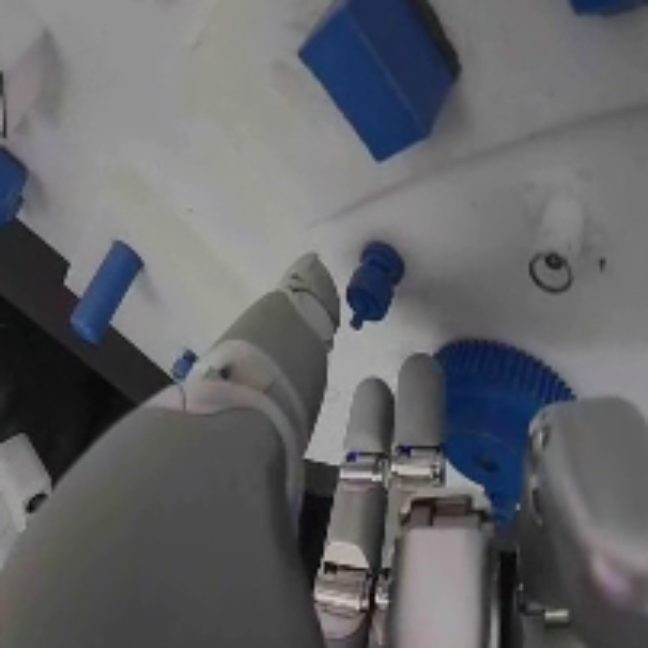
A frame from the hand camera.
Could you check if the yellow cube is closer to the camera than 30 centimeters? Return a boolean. yellow cube not visible
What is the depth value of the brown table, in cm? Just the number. not found
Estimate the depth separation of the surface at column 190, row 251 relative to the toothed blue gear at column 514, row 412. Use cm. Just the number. 5.8
